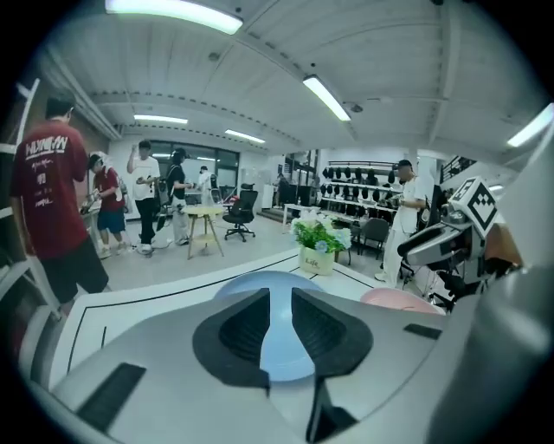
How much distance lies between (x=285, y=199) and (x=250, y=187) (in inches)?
34.45

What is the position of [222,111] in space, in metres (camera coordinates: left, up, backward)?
(1.301, 2.587, -2.321)

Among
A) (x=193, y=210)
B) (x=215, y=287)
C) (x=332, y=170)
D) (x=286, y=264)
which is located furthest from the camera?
(x=332, y=170)

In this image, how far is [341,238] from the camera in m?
0.33

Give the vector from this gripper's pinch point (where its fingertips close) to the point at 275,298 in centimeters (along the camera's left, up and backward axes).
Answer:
(1.5, -12.5, -17.8)

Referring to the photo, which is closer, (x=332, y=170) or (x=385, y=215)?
(x=385, y=215)

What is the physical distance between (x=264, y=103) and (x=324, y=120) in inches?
55.53

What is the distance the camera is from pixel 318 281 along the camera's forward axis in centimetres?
36.7

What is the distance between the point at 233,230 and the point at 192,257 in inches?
44.77

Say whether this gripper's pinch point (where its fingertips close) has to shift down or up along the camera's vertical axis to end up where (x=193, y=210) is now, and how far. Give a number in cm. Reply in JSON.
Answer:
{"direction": "up", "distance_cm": 23.9}

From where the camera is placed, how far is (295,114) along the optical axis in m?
2.48

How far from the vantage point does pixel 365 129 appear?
7.994 feet

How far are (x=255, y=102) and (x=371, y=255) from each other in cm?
399.8

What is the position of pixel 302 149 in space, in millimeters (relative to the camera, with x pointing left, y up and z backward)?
(-860, 2693, -4328)

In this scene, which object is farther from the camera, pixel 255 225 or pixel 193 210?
pixel 255 225

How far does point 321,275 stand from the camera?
0.40m

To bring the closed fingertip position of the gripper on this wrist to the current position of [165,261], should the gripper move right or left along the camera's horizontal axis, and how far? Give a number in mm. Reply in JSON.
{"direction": "left", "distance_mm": 1608}

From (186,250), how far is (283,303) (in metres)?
2.25

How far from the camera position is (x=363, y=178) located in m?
2.65

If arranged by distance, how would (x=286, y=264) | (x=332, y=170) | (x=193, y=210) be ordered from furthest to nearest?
(x=332, y=170) → (x=193, y=210) → (x=286, y=264)

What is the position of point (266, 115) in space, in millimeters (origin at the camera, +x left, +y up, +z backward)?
(303, 2618, -2633)

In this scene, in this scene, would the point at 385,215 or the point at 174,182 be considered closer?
the point at 174,182

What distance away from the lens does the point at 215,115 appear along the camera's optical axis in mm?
2281

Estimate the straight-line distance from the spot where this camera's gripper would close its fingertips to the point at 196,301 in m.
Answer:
0.26

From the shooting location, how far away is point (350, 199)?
9.591 ft

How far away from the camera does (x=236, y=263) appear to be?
1792mm

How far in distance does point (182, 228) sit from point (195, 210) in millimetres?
665
